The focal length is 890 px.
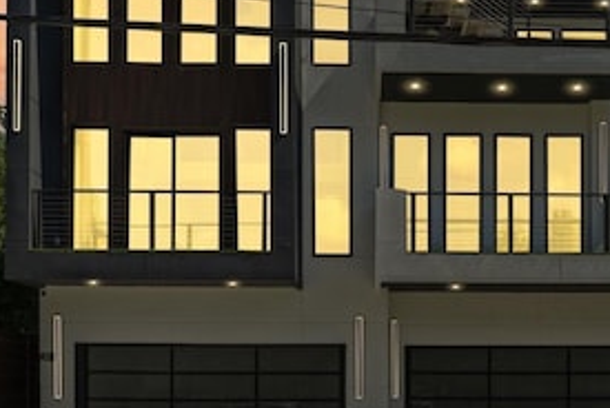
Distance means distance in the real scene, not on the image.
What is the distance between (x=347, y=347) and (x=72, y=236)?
238 inches

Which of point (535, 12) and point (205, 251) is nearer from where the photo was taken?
point (205, 251)

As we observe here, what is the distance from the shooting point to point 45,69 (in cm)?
1874

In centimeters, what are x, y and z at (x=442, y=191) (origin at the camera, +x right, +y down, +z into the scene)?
(296, -26, 1885)

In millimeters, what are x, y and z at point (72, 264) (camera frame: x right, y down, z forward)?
(-4390, 1168, 17219)

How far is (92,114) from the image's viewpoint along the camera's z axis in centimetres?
1902

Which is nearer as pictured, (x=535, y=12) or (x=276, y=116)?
(x=276, y=116)

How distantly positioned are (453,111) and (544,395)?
261 inches

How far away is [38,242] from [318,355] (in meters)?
6.08

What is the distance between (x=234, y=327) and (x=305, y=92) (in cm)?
515

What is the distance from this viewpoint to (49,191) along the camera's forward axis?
1789 centimetres

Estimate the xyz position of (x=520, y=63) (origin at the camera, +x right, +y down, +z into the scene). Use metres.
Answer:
(4.26, -2.78, 17.29)

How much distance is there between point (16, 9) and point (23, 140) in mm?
2511

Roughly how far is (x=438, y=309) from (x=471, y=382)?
183 cm

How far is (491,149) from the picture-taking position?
19.5 meters

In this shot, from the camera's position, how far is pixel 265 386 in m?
18.9

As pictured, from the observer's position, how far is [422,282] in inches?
674

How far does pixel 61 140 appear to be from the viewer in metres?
18.8

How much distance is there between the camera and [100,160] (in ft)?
62.6

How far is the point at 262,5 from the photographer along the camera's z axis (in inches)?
751
